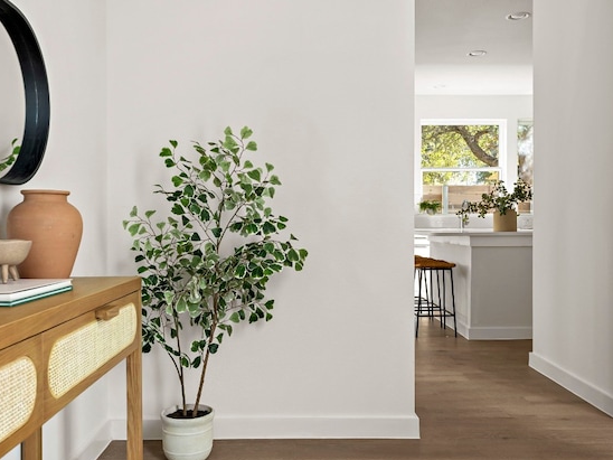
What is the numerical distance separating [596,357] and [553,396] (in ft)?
1.13

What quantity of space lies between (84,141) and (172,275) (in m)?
0.68

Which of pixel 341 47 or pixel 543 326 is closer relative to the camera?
pixel 341 47

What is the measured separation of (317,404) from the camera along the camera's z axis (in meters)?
2.60

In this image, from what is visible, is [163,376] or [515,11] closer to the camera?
[163,376]

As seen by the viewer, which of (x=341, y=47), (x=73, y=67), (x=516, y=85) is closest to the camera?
(x=73, y=67)

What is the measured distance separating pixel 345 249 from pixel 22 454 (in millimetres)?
1542

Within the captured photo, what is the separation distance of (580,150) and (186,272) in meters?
2.36

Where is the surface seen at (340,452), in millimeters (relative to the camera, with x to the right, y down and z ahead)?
(150, 985, 2406)

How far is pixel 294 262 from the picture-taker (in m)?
2.60

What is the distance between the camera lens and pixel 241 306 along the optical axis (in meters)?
2.51

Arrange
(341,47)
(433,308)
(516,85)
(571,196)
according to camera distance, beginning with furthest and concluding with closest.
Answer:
(516,85)
(433,308)
(571,196)
(341,47)

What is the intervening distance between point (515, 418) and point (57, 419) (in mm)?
2174

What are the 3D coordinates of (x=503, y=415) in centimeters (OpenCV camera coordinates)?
(102, 96, 284)

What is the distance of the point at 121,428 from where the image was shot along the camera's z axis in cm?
257

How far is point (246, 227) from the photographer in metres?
2.24

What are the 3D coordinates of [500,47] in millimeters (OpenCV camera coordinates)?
(2078, -1955, 5864)

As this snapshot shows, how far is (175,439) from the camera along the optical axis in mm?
2263

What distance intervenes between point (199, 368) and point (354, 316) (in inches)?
30.8

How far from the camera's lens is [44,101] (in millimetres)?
1822

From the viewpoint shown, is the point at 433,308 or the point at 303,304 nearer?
the point at 303,304

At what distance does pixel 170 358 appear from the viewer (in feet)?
8.51

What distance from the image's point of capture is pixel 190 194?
2.22m
